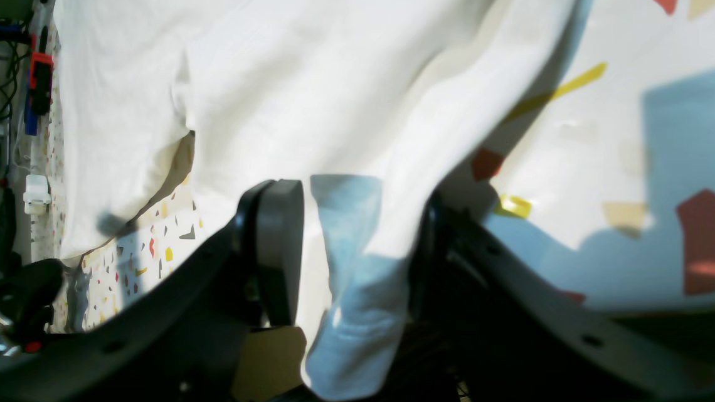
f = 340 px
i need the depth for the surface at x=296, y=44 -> 5 in
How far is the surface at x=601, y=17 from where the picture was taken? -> 4 in
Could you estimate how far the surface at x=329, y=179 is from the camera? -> 5 in
